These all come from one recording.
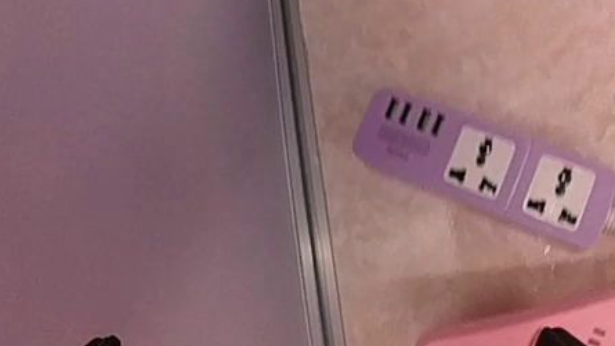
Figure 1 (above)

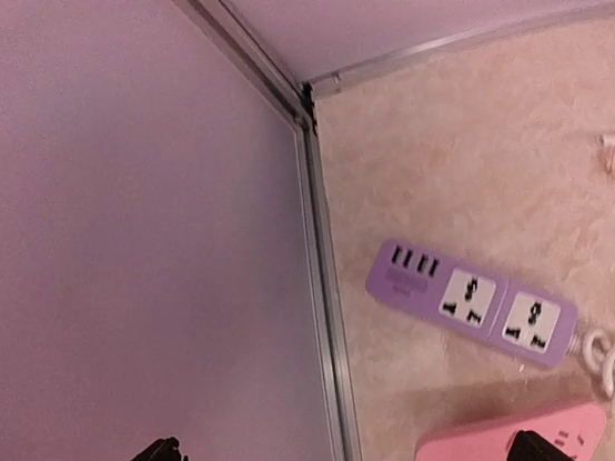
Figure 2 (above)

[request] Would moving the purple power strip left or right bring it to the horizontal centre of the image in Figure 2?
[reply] Left.
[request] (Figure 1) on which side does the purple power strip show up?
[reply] Right.
